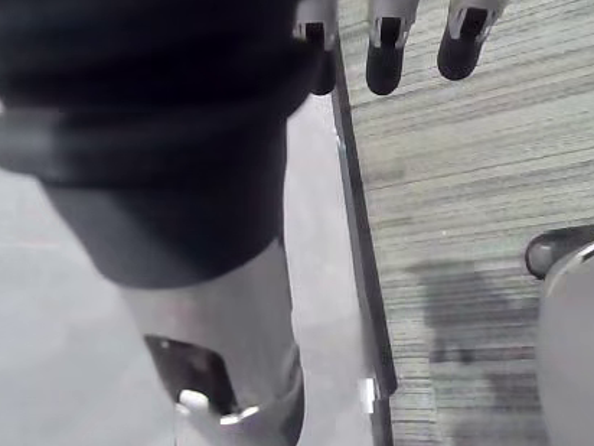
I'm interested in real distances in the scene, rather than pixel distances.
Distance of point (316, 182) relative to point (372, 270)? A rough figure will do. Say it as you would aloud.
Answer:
Eighteen centimetres
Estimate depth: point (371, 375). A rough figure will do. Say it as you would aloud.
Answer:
Fifty-eight centimetres
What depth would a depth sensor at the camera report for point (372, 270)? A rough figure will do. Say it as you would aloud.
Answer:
Sixty-two centimetres
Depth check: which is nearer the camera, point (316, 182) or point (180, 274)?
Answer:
Point (180, 274)
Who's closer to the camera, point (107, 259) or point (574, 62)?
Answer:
Point (107, 259)
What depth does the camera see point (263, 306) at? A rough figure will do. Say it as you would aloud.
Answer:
Eight centimetres
